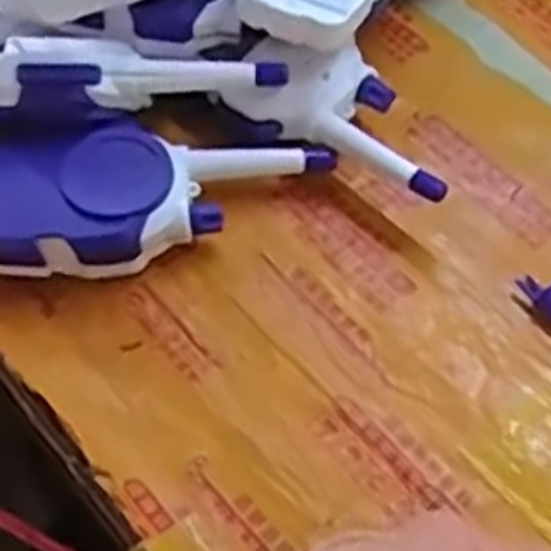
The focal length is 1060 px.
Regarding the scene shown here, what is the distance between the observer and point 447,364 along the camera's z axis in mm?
413

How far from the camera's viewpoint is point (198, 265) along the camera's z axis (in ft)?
1.46

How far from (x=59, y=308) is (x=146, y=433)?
2.68 inches

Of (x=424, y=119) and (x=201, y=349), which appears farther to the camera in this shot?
(x=424, y=119)

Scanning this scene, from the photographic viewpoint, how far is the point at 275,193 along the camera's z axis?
0.46 metres

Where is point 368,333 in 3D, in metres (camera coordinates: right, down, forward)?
(0.037, 0.023, 0.423)

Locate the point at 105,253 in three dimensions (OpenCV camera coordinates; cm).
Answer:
(-6.7, -0.9, 42.0)

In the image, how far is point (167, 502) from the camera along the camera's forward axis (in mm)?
390

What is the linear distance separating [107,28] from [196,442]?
179 mm

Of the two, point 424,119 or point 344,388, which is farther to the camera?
point 424,119

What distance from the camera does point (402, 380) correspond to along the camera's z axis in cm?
41.1

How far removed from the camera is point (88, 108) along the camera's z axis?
0.43 metres

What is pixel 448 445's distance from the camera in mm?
397

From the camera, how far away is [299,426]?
40.4 centimetres

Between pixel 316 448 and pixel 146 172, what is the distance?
0.418 feet

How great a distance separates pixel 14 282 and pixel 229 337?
92 mm

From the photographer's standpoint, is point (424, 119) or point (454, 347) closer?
point (454, 347)

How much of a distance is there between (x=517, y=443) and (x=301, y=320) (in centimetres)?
9.7

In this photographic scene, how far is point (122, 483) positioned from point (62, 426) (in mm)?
32

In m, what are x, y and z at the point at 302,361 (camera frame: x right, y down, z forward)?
(0.011, 0.033, 0.418)

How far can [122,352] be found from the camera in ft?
1.40
